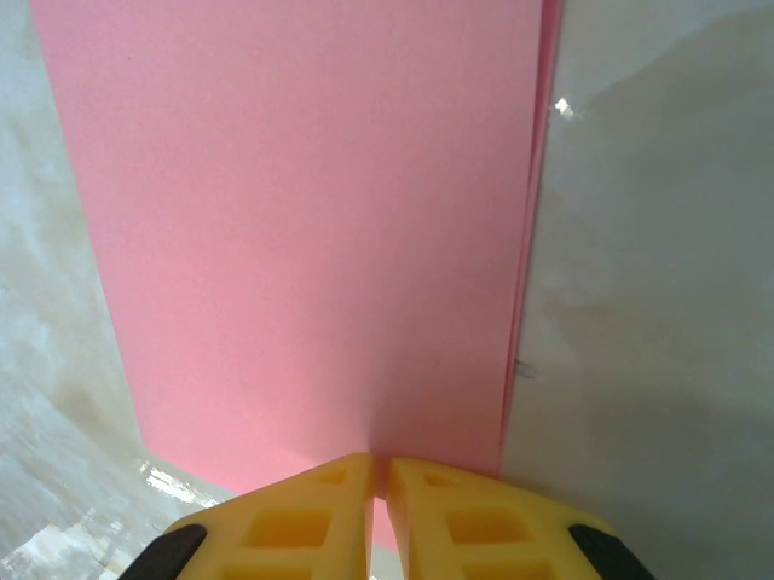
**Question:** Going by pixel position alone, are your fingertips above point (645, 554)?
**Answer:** Yes.

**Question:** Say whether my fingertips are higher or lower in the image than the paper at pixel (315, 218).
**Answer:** Lower.

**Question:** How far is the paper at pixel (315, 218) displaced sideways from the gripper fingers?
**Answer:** Left by 1.2 centimetres.

